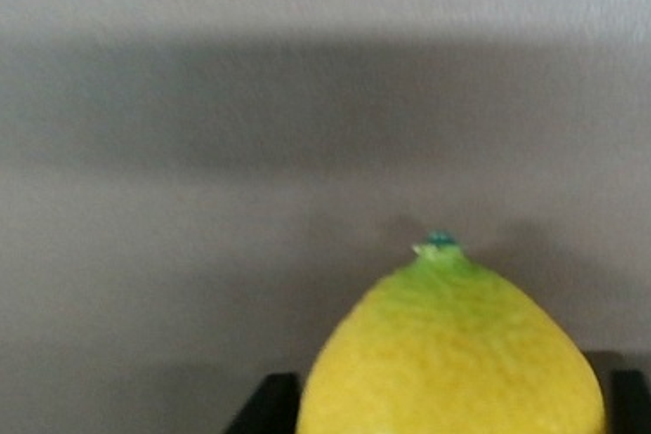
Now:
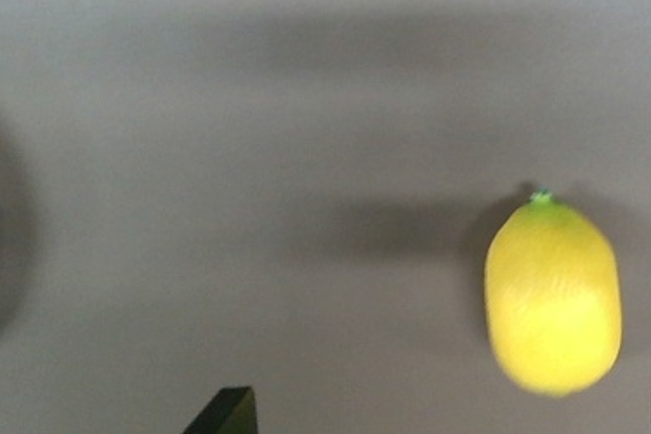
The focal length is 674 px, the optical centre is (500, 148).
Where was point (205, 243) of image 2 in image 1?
out of view
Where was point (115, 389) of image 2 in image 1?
out of view
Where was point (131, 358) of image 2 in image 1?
out of view
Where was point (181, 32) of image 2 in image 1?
out of view
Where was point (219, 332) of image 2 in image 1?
out of view
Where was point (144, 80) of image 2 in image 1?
out of view
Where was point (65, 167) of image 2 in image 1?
out of view
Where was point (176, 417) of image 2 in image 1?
out of view
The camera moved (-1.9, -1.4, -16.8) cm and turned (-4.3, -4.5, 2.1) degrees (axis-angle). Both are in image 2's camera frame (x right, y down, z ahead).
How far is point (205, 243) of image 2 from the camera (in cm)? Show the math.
Match in image 1: out of view, so can't triangulate
Depth ≈ 33.6 cm
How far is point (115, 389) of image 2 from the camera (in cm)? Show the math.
Match in image 1: out of view, so can't triangulate
Depth ≈ 36.0 cm
